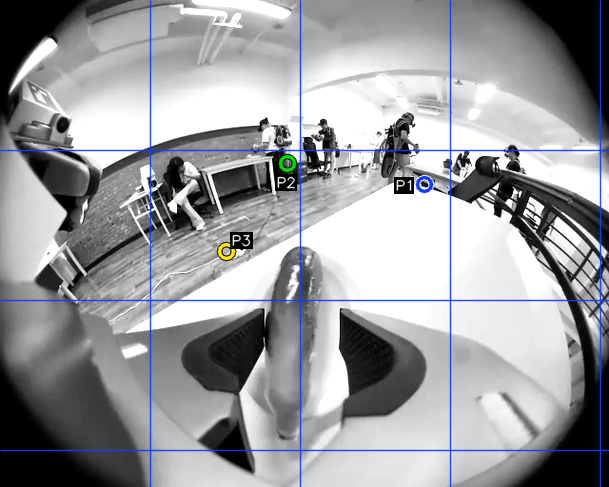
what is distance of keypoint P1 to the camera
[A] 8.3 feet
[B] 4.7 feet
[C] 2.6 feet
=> C
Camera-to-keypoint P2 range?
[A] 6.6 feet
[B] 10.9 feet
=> B
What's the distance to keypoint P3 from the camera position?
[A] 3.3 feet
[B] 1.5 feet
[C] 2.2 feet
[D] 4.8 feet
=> D
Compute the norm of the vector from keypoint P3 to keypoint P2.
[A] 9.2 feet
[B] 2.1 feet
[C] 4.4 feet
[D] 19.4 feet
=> A
